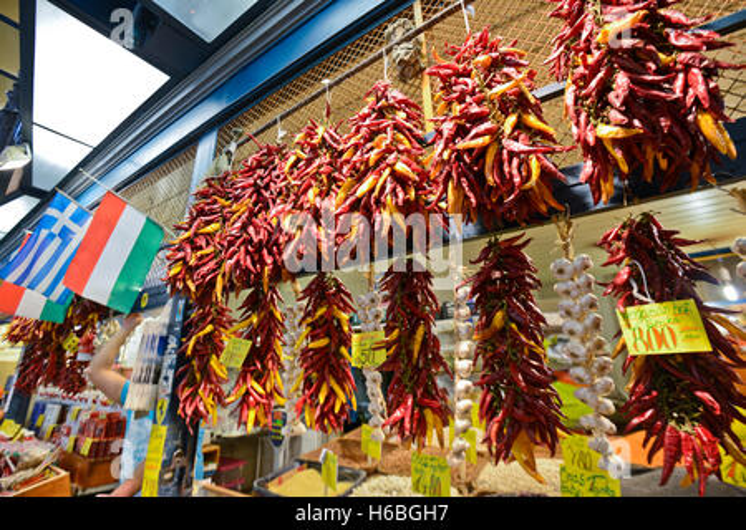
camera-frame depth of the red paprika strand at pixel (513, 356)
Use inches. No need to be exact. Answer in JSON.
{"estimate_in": 27}
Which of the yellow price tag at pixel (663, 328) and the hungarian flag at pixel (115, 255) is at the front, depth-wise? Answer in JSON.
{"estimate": "yellow price tag"}
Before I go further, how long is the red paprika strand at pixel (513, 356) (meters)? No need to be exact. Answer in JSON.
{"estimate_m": 0.43}
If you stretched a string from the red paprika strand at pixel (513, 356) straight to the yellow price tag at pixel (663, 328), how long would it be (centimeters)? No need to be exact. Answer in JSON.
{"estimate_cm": 23}
